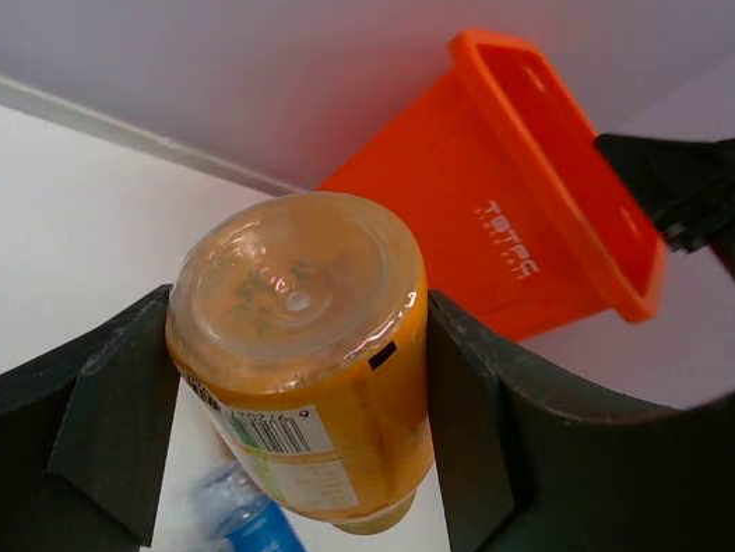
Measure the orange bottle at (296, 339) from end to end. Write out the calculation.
True span: about 8.3 cm
Opposite edges: (291, 196), (304, 515)
Span in the image = sqrt((304 - 291)^2 + (515 - 196)^2) = 319 px
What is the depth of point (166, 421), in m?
0.13
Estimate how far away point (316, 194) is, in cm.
14.4
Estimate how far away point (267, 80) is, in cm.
65.5
